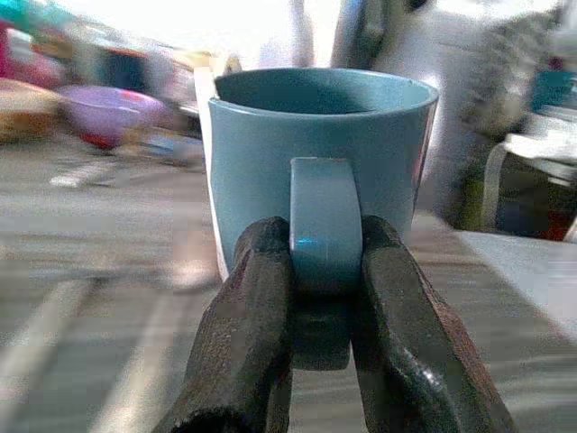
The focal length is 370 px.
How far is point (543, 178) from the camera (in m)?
0.56
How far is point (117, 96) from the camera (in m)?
0.61
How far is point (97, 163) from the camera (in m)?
0.47
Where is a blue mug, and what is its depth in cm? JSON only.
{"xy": [319, 149], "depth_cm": 9.0}
